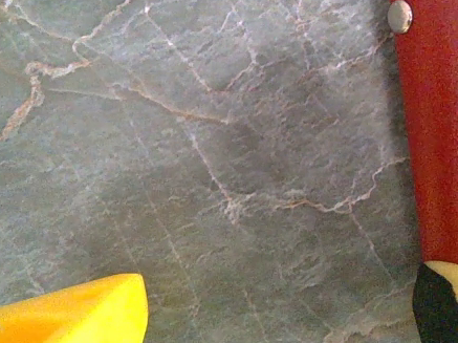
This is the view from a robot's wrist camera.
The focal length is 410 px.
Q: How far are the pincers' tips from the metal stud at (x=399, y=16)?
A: The metal stud at (x=399, y=16) is 6.4 centimeters away.
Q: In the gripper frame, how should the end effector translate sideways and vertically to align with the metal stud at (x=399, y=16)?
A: Shift 2.4 centimeters to the right and 5.6 centimeters up.
